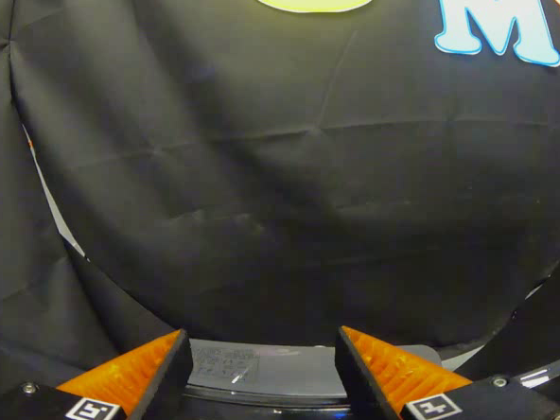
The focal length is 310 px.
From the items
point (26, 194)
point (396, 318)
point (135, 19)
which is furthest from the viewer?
point (396, 318)

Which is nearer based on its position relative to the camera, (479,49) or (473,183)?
(479,49)

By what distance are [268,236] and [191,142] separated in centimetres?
27.1

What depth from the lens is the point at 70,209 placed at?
1.722ft

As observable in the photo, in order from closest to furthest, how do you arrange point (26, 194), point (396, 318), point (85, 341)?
1. point (26, 194)
2. point (85, 341)
3. point (396, 318)

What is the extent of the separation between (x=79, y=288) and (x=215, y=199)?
1.312ft

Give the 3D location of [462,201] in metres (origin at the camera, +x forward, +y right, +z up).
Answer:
(0.619, 0.425, 0.020)

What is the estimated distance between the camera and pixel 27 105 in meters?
0.40

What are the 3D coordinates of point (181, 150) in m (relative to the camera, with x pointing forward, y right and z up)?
(0.526, -0.180, 0.123)

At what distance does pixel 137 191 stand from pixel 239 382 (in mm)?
433

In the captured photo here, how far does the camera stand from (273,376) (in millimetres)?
287

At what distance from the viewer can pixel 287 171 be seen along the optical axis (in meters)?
0.58

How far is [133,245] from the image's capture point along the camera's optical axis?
58.9 cm

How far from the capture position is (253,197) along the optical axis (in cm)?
59.6

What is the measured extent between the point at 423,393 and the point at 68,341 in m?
0.74

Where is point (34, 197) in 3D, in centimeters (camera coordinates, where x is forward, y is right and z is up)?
(46.1, -49.0, 2.4)

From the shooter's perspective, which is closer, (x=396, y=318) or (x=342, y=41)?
(x=342, y=41)

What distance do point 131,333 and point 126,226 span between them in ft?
1.12

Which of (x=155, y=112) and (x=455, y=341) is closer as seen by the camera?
(x=155, y=112)

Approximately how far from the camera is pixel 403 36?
46.3cm

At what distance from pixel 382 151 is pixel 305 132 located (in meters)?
0.16

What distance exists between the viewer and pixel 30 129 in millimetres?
420

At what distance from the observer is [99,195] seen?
0.52m
